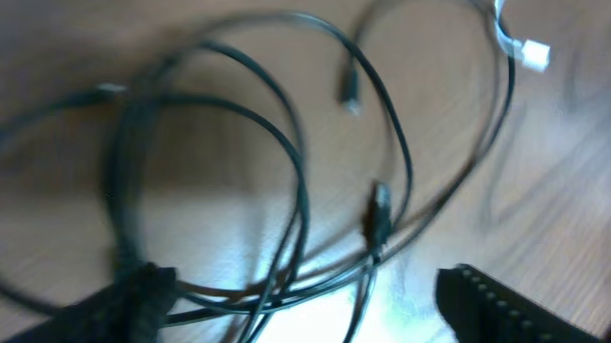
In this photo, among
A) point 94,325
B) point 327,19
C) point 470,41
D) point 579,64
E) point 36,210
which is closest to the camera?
point 94,325

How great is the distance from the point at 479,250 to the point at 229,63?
0.748 feet

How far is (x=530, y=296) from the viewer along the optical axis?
259 millimetres

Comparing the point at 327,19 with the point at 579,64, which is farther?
the point at 579,64

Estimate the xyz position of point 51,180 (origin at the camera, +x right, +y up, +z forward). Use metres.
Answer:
(-0.139, -0.005, 0.178)

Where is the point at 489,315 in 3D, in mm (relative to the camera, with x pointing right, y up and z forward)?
(42, -33, 73)

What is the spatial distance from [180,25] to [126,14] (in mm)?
31

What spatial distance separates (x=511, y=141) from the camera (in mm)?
265

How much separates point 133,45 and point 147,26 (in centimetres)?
1.5

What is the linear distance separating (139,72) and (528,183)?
301 mm

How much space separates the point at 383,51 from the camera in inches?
9.38

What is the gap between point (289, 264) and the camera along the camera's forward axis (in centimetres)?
20.9

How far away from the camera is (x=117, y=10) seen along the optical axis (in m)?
0.193

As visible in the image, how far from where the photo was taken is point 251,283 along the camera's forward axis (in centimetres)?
20.3

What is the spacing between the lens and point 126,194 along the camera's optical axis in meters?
0.187

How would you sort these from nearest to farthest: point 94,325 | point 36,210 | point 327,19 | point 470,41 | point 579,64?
point 94,325 < point 36,210 < point 327,19 < point 470,41 < point 579,64

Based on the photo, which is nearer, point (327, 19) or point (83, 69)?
point (83, 69)

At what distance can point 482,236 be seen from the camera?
9.87 inches

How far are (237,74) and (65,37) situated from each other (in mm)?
98

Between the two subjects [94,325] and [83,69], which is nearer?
[94,325]

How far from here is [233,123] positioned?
0.206 m

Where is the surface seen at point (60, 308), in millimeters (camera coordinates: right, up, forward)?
(-132, -74, 175)

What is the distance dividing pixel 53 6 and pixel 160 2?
0.057 m
